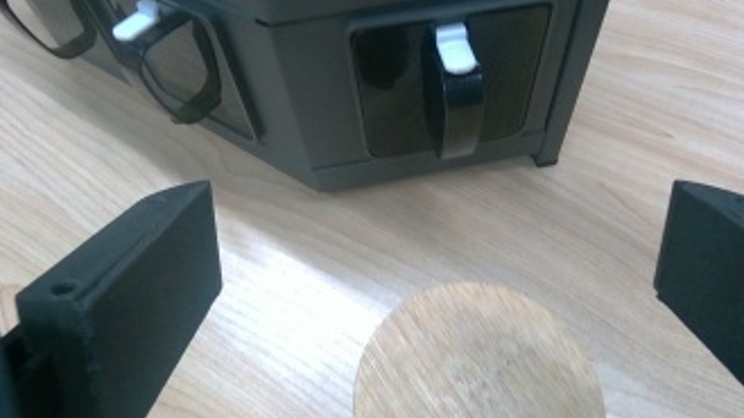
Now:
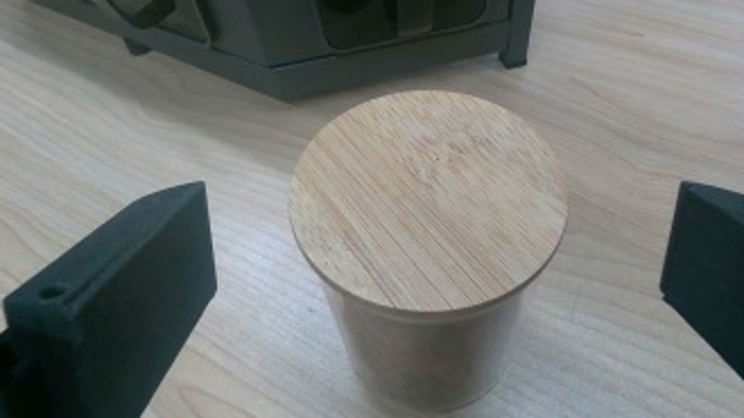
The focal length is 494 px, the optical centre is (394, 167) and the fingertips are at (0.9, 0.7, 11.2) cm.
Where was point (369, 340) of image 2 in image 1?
out of view
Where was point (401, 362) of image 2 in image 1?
out of view
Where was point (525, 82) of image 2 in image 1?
[555, 184]
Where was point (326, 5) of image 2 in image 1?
[372, 124]
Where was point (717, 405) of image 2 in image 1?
out of view
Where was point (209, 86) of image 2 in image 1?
[249, 167]
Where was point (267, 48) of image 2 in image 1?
[312, 156]
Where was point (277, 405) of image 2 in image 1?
out of view
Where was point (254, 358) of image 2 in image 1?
out of view
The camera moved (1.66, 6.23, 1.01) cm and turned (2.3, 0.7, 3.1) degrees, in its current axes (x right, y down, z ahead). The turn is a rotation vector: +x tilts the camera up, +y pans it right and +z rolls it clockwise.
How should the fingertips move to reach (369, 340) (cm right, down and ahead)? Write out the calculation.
Same point in image 1: out of view, so can't triangulate
Depth ~ 12.7 cm
Right of the camera = (x - centre x) * depth / focal length = (369 - 394) * 12.7 / 494 = -0.6 cm
Down from the camera = (y - centre y) * depth / focal length = (340 - 167) * 12.7 / 494 = 4.4 cm
From the fingertips = (right, down, depth) - fingertips = (-0.6, 4.4, 12.7) - (0.9, 0.7, 11.2) = (-1.5, 3.7, 1.5) cm
Between the fingers? no
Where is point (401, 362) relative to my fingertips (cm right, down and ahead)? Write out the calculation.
Same point in image 1: out of view, so can't triangulate
Depth ~ 13.2 cm
Right of the camera = (x - centre x) * depth / focal length = (401 - 394) * 13.2 / 494 = 0.2 cm
Down from the camera = (y - centre y) * depth / focal length = (362 - 167) * 13.2 / 494 = 5.2 cm
From the fingertips = (right, down, depth) - fingertips = (0.2, 5.2, 13.2) - (0.9, 0.7, 11.2) = (-0.7, 4.5, 2.0) cm
Between the fingers? no
